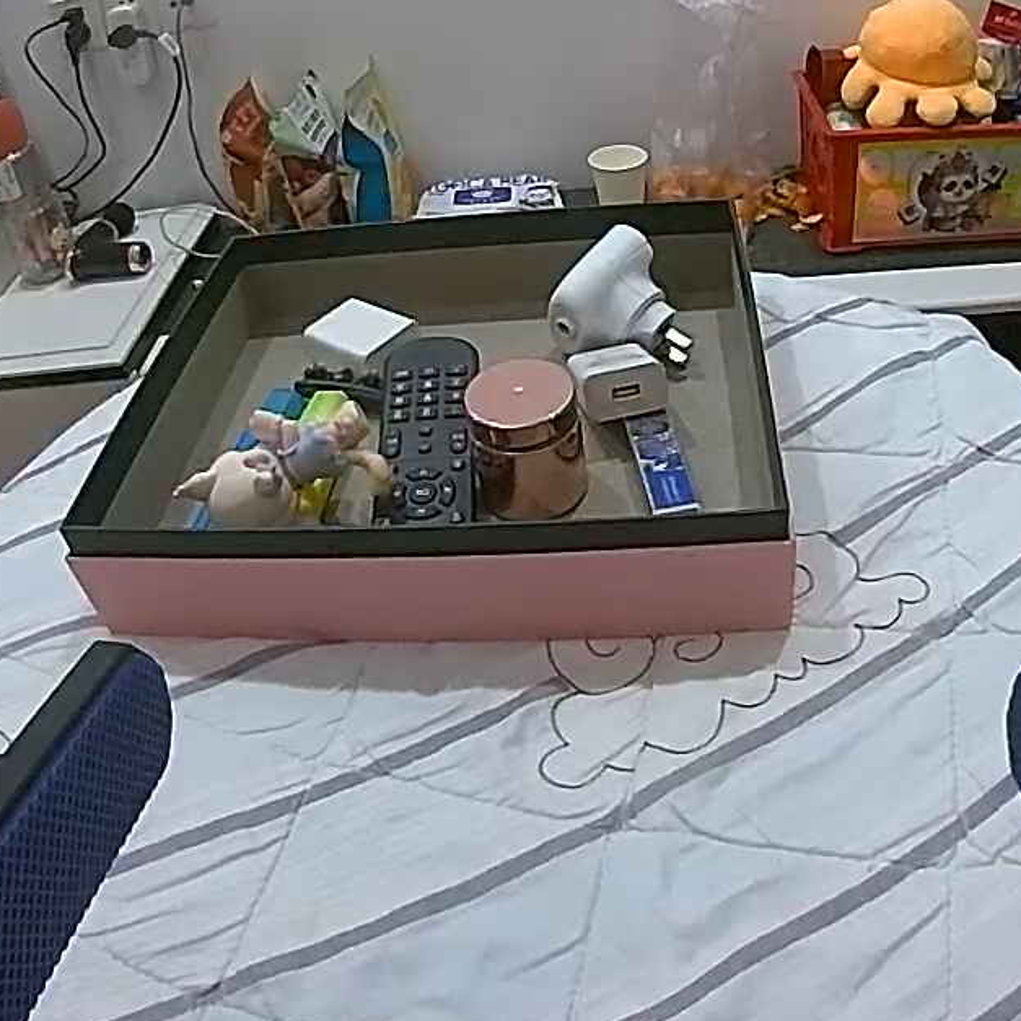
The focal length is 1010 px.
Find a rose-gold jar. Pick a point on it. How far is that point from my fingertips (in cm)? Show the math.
Where the fingertips would meet: pixel (590, 648), depth ≈ 12.9 cm
Rose-gold jar: pixel (530, 442), depth ≈ 39.3 cm
Ahead = object depth - fingertip depth = 39.3 - 12.9 = 26.4 cm
Right of the fingertips ≈ -2.2 cm
Down from the fingertips ≈ -0.9 cm
Straight-line distance = sqrt(ahead^2 + right^2 + down^2) = sqrt(26.4^2 + (-2.2)^2 + (-0.9)^2) = 26.5 cm
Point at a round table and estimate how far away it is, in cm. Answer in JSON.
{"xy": [570, 886], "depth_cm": 28.5}
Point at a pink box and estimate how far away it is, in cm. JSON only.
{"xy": [440, 585], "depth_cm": 35.6}
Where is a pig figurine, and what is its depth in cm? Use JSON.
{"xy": [277, 471], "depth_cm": 38.5}
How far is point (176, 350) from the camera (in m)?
0.47
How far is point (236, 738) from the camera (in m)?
0.34
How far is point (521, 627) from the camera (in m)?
0.37
